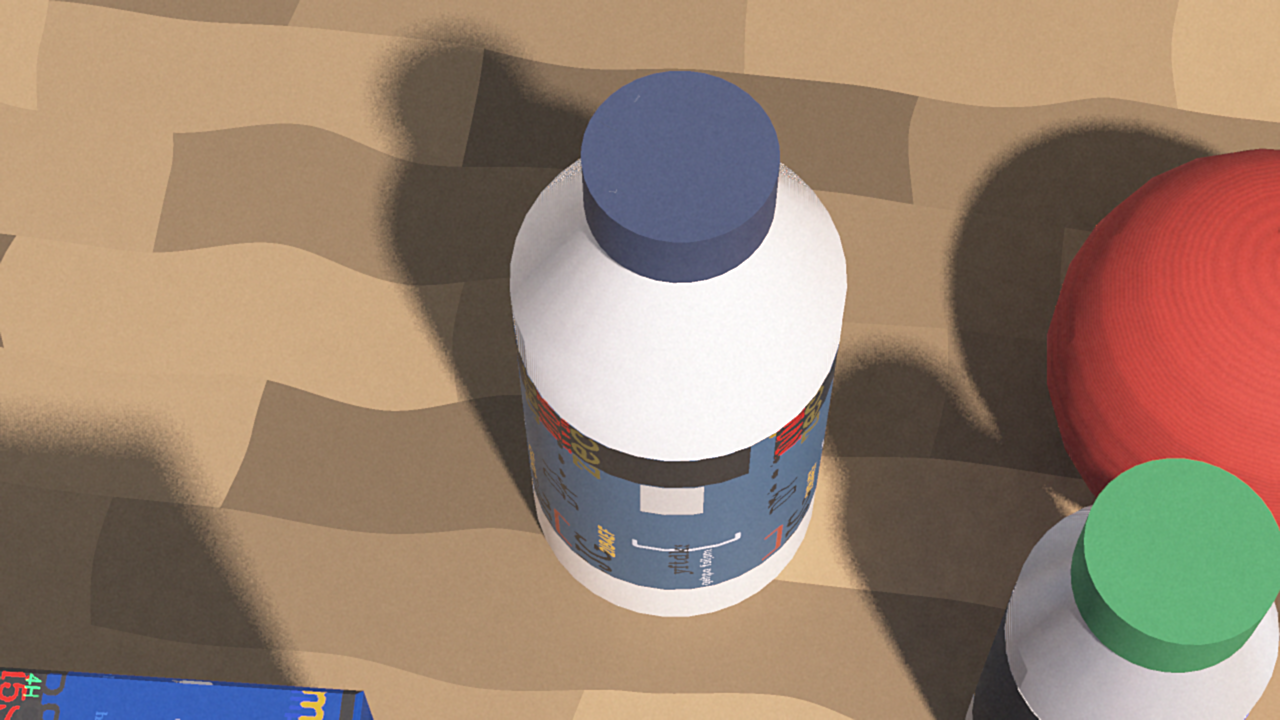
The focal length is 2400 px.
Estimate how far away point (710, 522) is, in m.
0.422
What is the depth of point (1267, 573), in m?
0.359
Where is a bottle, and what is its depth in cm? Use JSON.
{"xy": [676, 348], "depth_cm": 37.6}
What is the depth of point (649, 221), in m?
0.357
